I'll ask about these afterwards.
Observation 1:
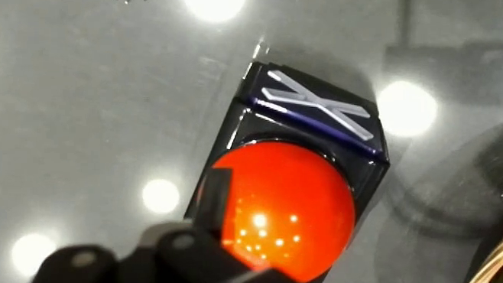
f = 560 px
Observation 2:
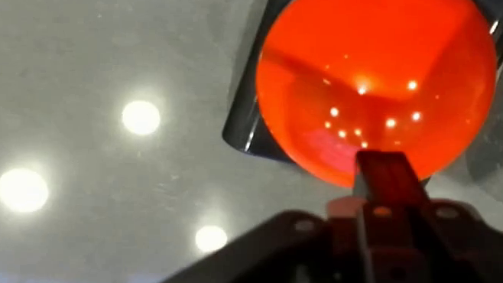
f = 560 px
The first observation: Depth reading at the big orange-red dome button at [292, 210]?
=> 292 mm.
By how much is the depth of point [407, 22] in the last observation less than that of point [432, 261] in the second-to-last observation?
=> 235 mm.
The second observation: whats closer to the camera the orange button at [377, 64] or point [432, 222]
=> Point [432, 222].
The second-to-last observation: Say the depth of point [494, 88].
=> 355 mm.
